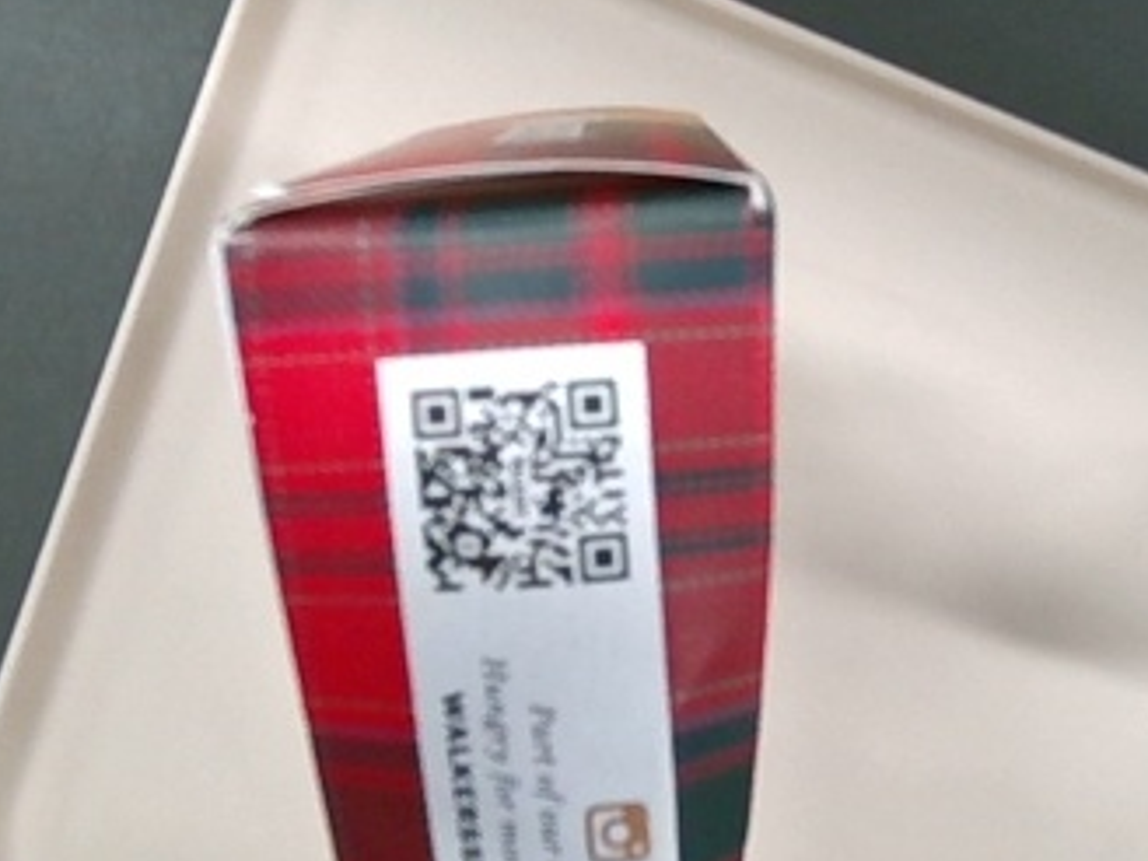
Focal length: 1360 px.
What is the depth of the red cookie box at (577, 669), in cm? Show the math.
Real size ≈ 3.6 cm
Opposite edges: (304, 709), (765, 643)
Size in pixels = √((765 − 304)² + (709 − 643)²) = 466 px
Distance = focal length × real size ÷ size in pixels = 1360 × 3.6 ÷ 466 = 10.5 cm
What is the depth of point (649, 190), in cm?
9.1
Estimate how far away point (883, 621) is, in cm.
34.2
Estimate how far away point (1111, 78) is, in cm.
33.5
